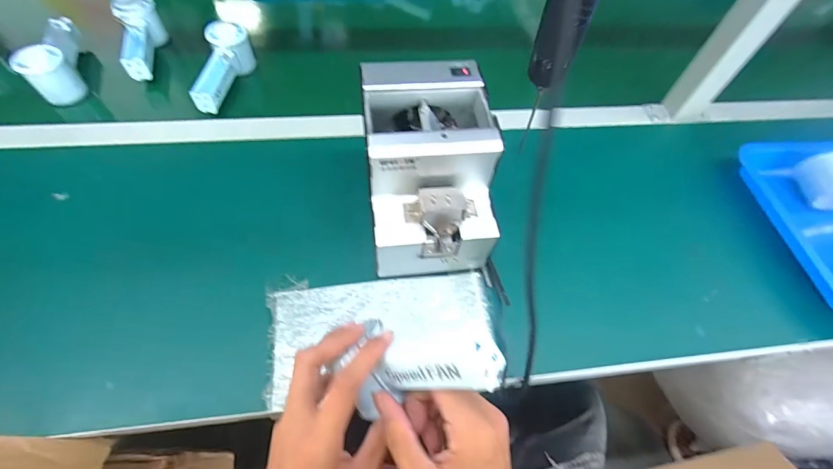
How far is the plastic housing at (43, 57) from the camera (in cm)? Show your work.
Edge pixels: (28, 45), (81, 100)
Real span ≈ 10.9 cm
Span in the image = sqrt((81 - 28)^2 + (100 - 45)^2) = 76 px
Focal length ≈ 370 px
Distance from the camera = focal length * real span / span in the image = 370 * 10.9 / 76 = 53.1 cm
